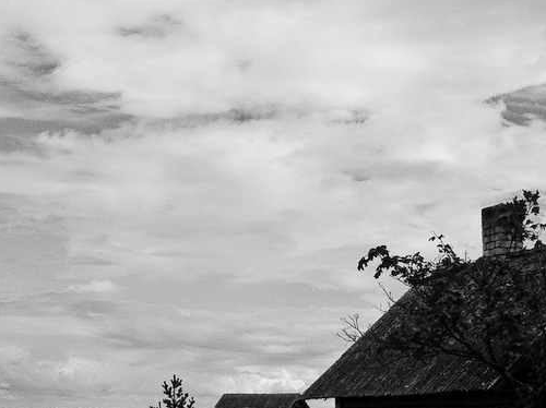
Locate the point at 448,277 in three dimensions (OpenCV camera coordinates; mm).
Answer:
(3301, 1408, 17984)

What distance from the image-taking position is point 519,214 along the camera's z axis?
58.8 ft

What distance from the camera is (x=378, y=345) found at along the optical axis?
2473 centimetres

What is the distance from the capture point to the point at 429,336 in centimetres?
1794

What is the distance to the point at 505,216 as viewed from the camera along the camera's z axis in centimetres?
1878

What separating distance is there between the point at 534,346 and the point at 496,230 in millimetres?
6718

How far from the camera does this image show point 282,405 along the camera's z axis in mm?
59416

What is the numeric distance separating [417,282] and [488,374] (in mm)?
2412

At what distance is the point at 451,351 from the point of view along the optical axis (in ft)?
58.4

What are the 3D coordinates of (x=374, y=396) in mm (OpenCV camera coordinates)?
(2354, 4518, 22135)

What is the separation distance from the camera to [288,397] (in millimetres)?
59814

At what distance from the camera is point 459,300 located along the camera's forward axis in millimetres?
17271

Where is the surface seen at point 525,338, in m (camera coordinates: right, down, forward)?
(4.56, 2.45, 17.21)

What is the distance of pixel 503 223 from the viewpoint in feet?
62.7
